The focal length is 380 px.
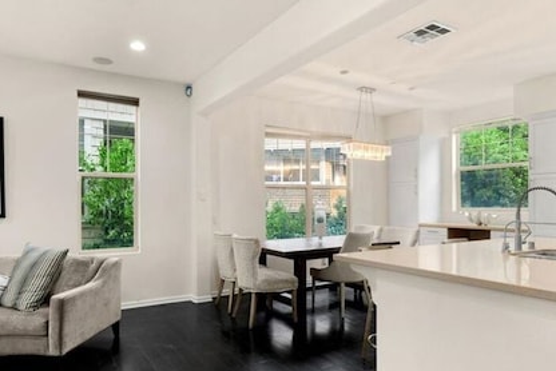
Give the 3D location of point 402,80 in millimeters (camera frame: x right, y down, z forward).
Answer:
(1503, -1291, 5092)

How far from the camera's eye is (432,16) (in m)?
3.37

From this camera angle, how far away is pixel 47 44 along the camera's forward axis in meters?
3.34

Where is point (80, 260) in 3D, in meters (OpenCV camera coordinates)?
(-1.75, 0.66, 3.07)

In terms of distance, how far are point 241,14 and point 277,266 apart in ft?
11.1

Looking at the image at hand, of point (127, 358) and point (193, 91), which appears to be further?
point (193, 91)

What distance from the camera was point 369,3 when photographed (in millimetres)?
2374

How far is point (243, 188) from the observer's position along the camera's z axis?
16.7 ft

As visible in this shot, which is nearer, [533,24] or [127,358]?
[127,358]

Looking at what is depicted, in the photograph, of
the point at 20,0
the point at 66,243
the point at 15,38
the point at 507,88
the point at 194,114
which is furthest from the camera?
the point at 507,88

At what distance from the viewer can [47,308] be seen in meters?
2.60

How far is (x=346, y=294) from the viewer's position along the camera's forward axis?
5342 millimetres

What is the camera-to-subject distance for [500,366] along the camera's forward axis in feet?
5.86

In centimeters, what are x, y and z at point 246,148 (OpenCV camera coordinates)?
(-47, -49, 519)

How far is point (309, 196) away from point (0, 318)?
4.39 metres

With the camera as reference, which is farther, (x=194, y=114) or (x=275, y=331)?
(x=194, y=114)

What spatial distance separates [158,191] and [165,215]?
31cm

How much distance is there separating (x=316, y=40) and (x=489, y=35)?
6.40ft

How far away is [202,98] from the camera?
14.4 ft

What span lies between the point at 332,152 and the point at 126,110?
3367mm

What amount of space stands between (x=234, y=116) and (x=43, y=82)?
2.31 metres

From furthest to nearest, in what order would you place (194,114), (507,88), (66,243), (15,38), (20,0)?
(507,88), (194,114), (66,243), (15,38), (20,0)

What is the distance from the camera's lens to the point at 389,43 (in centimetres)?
386
